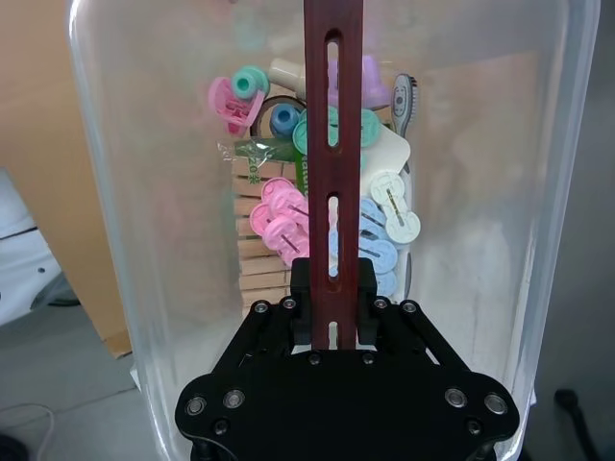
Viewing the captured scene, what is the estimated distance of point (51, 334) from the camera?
36.53 inches

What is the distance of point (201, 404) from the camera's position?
0.11 meters

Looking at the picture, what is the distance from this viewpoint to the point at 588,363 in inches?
49.40

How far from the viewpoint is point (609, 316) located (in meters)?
1.19

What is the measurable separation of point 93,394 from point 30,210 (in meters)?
0.77

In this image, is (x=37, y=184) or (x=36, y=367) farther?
(x=36, y=367)

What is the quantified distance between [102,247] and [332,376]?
16.08 inches

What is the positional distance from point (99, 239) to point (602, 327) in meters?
1.45

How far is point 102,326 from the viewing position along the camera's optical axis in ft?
1.51

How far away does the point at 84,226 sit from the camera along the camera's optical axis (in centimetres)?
42.9

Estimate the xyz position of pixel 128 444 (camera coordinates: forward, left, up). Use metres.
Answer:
(1.042, 0.495, -0.595)

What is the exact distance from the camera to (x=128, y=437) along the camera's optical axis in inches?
40.82

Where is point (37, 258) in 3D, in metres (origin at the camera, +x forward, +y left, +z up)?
(0.566, 0.406, -0.042)

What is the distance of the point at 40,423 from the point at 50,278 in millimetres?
575

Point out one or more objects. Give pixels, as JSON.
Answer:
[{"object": "slotted bar", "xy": [333, 144]}]

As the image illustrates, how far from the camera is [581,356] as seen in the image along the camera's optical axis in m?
1.25

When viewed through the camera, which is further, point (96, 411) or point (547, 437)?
point (547, 437)

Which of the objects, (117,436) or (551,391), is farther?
(551,391)
